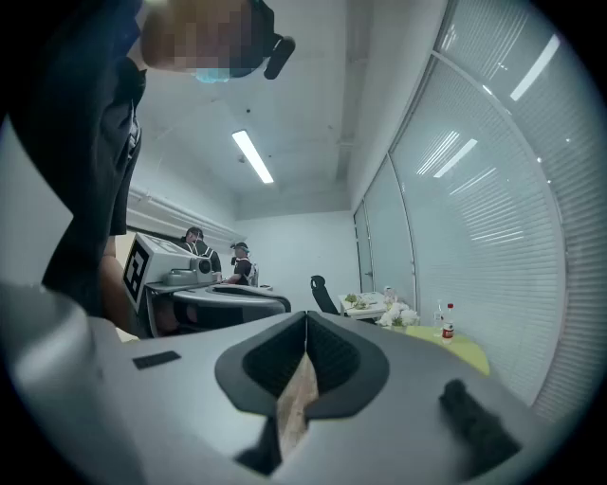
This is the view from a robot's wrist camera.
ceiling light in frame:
yes
